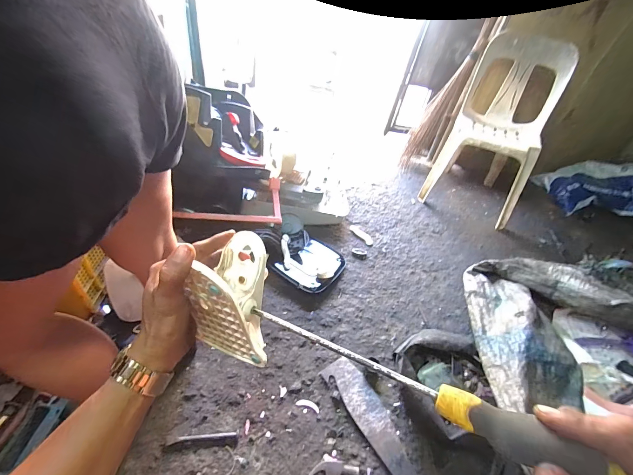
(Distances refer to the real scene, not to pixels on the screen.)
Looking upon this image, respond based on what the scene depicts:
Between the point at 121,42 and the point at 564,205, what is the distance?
2.134 m

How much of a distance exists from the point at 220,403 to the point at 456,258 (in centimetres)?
108.5

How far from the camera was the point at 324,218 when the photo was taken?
52.53 inches

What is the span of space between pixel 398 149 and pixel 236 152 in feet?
4.046

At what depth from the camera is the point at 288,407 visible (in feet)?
2.726

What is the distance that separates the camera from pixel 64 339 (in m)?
0.497

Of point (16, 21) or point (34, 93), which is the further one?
point (34, 93)

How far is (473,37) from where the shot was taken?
1.593m

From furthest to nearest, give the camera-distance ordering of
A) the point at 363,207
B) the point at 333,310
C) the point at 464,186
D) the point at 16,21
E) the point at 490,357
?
the point at 464,186
the point at 363,207
the point at 333,310
the point at 490,357
the point at 16,21

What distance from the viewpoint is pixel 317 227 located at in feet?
4.427

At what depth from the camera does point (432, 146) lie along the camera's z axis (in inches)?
74.54

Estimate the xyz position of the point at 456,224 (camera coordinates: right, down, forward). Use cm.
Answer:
(71.7, -6.8, 152.5)

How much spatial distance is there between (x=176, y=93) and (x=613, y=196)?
2.152 metres

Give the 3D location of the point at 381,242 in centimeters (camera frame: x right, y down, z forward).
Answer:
(29.6, 2.4, 135.2)

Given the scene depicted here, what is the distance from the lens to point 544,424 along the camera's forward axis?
0.675ft

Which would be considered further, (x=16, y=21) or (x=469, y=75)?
(x=469, y=75)

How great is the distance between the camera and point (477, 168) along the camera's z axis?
1873 millimetres

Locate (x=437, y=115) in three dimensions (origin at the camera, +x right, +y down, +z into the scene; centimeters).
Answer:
(70.8, -71.3, 174.0)

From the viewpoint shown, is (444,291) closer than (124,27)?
No

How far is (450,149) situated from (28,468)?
1.626m

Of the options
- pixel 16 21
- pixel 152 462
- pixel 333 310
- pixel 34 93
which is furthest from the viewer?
pixel 333 310

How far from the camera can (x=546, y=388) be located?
2.408ft

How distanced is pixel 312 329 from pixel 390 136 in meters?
1.511
